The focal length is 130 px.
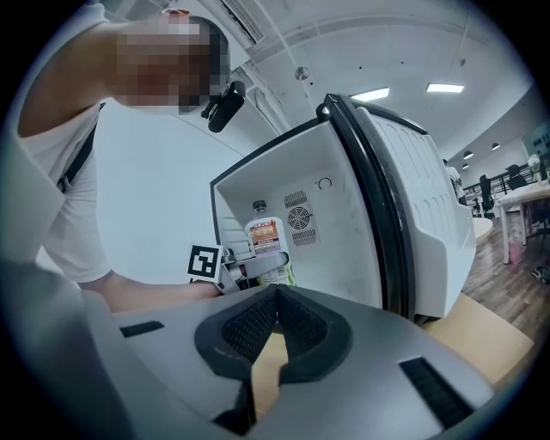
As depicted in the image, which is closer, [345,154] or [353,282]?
[345,154]

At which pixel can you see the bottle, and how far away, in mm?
(265, 245), 243 mm

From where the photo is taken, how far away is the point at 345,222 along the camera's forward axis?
1.291 feet

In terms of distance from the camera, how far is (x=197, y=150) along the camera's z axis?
37.68 inches

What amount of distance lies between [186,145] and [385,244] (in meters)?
1.319

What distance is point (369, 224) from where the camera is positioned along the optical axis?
0.621ft

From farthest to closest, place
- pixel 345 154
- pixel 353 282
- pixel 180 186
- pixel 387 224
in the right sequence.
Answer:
pixel 180 186
pixel 353 282
pixel 345 154
pixel 387 224

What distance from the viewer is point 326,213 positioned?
16.74 inches

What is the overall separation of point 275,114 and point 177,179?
175.8 cm

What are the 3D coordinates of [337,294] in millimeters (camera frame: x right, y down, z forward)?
(215, 263, 396)

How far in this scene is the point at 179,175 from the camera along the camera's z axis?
780mm

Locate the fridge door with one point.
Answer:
(421,216)

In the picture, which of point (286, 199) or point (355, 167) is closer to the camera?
point (355, 167)

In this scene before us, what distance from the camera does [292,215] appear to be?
1.589 ft

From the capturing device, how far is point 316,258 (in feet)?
1.444

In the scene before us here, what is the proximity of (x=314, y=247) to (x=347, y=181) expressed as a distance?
10.84 inches

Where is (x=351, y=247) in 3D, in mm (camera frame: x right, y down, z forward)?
(245, 88, 381)

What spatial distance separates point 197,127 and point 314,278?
60.04 inches

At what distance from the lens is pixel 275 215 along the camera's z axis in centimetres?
52.1
